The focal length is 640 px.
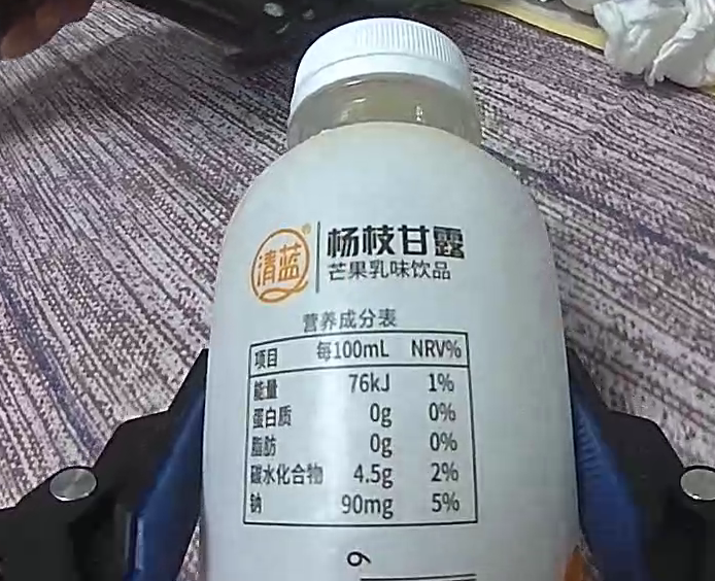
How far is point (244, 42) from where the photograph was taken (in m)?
0.216

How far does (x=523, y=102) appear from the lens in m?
0.230

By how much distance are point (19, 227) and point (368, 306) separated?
0.202 metres

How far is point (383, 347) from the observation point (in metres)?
0.088

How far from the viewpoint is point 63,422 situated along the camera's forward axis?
0.560 ft

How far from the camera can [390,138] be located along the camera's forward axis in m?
0.101

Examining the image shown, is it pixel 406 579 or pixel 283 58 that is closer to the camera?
pixel 406 579

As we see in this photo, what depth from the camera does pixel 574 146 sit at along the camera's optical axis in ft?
0.687

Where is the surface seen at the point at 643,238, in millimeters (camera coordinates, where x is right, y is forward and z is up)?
(87, 179, 14)

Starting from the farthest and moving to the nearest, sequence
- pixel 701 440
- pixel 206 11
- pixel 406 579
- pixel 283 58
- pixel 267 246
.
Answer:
pixel 283 58 → pixel 206 11 → pixel 701 440 → pixel 267 246 → pixel 406 579

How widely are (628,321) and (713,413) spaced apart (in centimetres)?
3.6

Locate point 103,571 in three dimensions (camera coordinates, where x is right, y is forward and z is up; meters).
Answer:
(-0.032, 0.071, -0.037)

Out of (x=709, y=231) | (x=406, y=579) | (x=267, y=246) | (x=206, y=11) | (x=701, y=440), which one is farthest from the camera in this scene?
(x=206, y=11)

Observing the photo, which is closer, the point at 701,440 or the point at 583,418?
the point at 583,418

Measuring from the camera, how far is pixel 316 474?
0.274ft

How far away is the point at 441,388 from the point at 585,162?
0.484 feet

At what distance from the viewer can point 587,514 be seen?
0.292 feet

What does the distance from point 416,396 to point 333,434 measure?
1.2cm

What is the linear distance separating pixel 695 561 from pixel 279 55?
27.4 centimetres

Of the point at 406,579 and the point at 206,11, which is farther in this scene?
the point at 206,11

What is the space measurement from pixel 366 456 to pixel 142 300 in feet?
0.444

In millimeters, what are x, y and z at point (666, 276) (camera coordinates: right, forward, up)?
(89, 169, 2)

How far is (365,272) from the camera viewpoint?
9.2 cm
